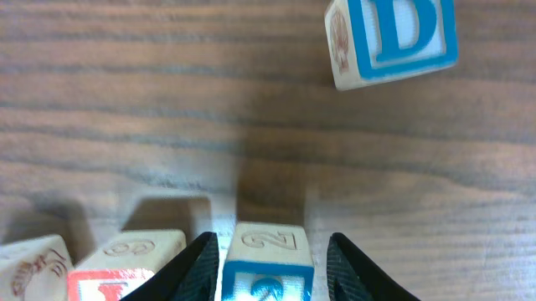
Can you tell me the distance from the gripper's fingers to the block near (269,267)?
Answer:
From the end effector fingertips to the block near (269,267) it is 0.010 m.
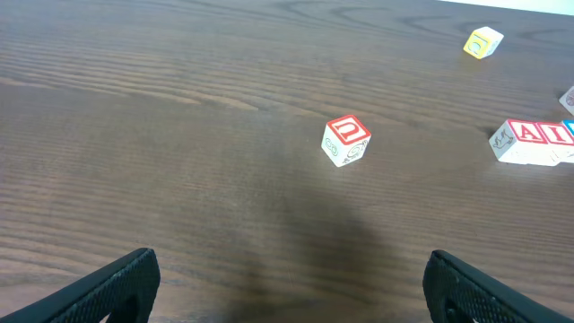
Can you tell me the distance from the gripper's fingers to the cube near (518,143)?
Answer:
From the end effector fingertips to the cube near (518,143) it is 0.280 m.
